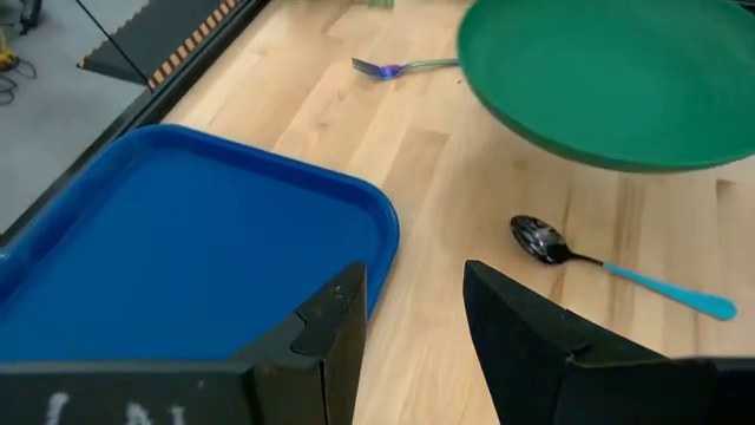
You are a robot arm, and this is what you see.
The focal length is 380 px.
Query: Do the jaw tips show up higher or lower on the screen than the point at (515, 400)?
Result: higher
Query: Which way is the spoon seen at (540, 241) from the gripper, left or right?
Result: right
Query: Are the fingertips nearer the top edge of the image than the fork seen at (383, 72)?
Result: no
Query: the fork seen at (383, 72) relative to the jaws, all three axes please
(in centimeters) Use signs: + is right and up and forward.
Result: -0.8, 6.2, 43.9
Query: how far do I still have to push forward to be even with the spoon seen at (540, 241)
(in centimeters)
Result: 23.1
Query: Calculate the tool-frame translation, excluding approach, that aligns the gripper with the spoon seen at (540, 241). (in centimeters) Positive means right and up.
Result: 13.9, -8.9
